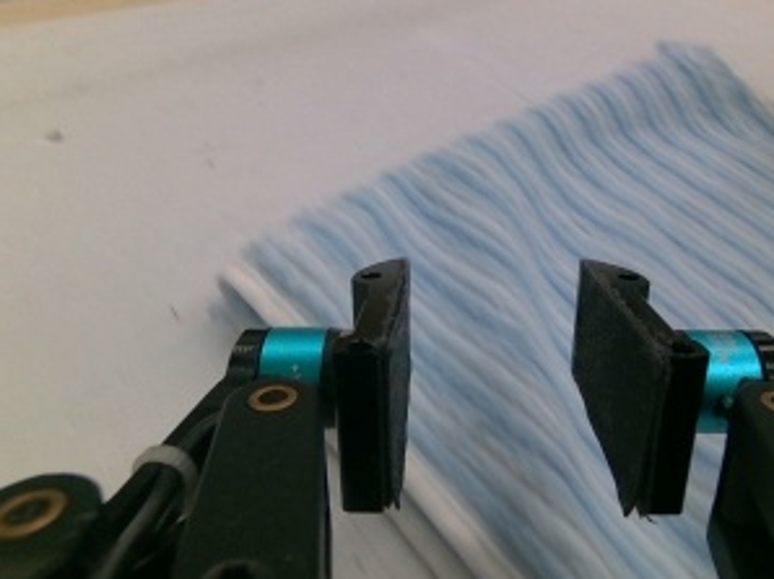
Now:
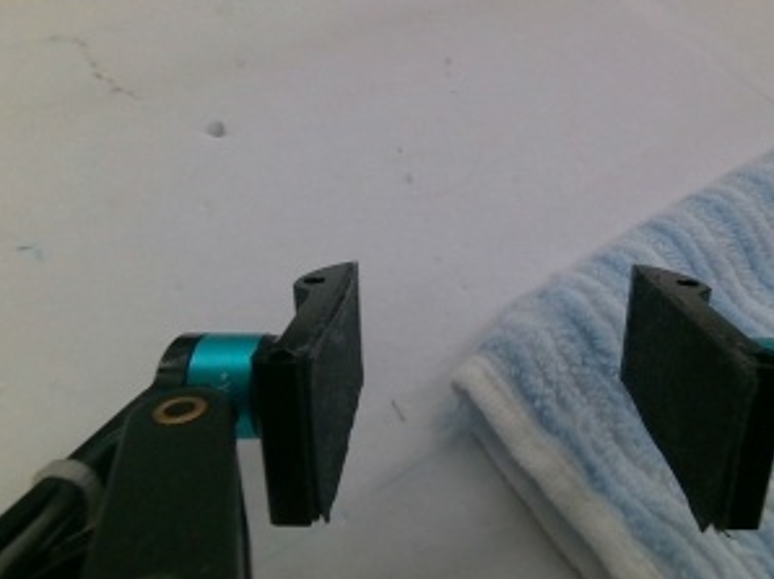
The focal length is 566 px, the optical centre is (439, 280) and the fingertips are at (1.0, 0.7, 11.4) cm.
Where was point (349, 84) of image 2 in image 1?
[172, 100]
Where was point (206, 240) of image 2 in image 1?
[36, 212]
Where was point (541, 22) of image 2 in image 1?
[345, 49]
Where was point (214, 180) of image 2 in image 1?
[48, 172]
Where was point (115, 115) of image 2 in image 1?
out of view
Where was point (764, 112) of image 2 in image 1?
[512, 104]
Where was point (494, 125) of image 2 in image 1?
[290, 124]
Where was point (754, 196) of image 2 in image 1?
[481, 156]
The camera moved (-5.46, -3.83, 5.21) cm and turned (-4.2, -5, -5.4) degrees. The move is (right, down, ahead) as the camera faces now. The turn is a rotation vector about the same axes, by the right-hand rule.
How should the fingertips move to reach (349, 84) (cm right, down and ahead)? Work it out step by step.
Match in image 1: (172, 100)
Lens distortion: small
With the camera's turn undone = (172, 100) rotated by (4.2, 5, 5.4) degrees = (243, 38)
Disparity in x = 243 - 349 = -106 px
Pixels from centre = 243 - 439 = -196 px
Depth = (focal length * move right - pixels from centre * move ahead) / disparity = (566 * (-5.46) - (-196) * 5.21) / (-106) = (-3090.36 - (-1021.16)) / (-106) = -2069.2 / (-106) = 19.5 cm
Right of the camera = (x - centre x) * depth / focal length = (349 - 439) * 19.5 / 566 = -3.1 cm
Down from the camera = (y - centre y) * depth / focal length = (84 - 280) * 19.5 / 566 = -6.8 cm
From the fingertips = (right, down, depth) - fingertips = (-3.1, -6.8, 19.5) - (1.0, 0.7, 11.4) = (-4.1, -7.5, 8.1) cm
Between the fingers? no
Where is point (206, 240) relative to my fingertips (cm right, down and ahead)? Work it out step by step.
Match in image 1: (36, 212)
Lens distortion: small
With the camera's turn undone = (36, 212) rotated by (4.2, 5, 5.4) degrees = (111, 140)
Disparity in y = 140 - 240 = -100 px
Pixels from centre = 140 - 280 = -140 px
Depth = (focal length * move down - pixels from centre * move ahead) / disparity = (566 * (-3.83) - (-140) * 5.21) / (-100) = (-2167.78 - (-729.4)) / (-100) = -1438.38 / (-100) = 14.4 cm
Right of the camera = (x - centre x) * depth / focal length = (206 - 439) * 14.4 / 566 = -5.9 cm
Down from the camera = (y - centre y) * depth / focal length = (240 - 280) * 14.4 / 566 = -1.0 cm
From the fingertips = (right, down, depth) - fingertips = (-5.9, -1.0, 14.4) - (1.0, 0.7, 11.4) = (-6.9, -1.7, 3.0) cm
Between the fingers? no
